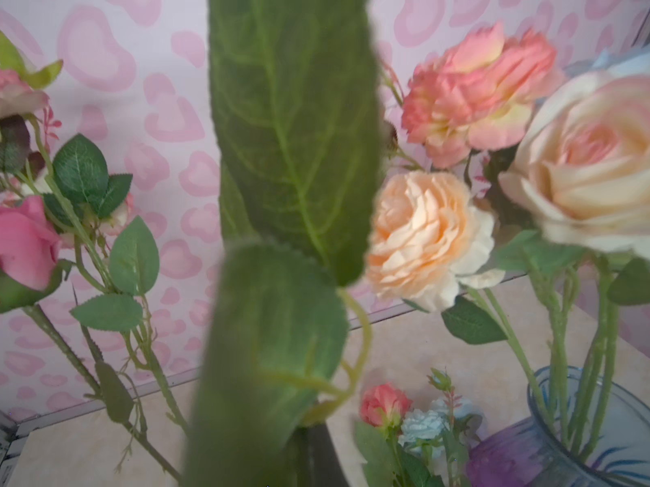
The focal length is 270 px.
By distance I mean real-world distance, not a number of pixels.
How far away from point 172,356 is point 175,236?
26.0 cm

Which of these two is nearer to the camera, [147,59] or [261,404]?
[261,404]

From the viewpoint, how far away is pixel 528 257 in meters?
0.171

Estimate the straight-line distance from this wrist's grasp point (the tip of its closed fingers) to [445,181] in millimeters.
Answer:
126

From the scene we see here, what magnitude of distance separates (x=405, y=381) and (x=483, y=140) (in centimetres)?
46.4

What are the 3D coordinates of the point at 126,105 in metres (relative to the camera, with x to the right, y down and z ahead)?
(-0.233, -0.152, 0.294)

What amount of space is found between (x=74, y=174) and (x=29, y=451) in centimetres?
55.4

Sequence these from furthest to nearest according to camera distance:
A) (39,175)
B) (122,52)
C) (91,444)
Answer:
(91,444), (122,52), (39,175)

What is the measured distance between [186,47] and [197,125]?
7.9cm

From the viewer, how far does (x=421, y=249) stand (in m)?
0.141

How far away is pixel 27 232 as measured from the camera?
0.141 meters

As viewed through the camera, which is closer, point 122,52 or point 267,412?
point 267,412

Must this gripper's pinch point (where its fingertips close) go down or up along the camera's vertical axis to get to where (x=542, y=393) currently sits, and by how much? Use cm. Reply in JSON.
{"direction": "down", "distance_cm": 8.6}

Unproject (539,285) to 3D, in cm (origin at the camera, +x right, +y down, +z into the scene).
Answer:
(14.3, 2.7, 20.5)

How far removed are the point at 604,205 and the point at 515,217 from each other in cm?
3.3

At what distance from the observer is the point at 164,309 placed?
448mm

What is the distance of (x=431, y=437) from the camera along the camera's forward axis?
406 millimetres

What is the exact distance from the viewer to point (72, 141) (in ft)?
0.600

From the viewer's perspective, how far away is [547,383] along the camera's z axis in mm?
296

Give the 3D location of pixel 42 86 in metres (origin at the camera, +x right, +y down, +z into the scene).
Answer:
(-0.219, -0.114, 0.185)

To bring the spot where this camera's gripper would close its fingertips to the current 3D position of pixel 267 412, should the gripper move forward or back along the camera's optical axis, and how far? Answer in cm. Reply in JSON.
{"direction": "back", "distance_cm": 2.4}

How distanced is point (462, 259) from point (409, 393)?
1.436 feet

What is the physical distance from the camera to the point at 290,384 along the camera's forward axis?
0.243 ft

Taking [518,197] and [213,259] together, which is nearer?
[518,197]

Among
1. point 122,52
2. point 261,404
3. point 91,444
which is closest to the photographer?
point 261,404

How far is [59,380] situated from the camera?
44.2cm

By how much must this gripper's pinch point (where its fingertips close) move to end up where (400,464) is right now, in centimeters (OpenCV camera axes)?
(11.6, 24.0, 30.7)
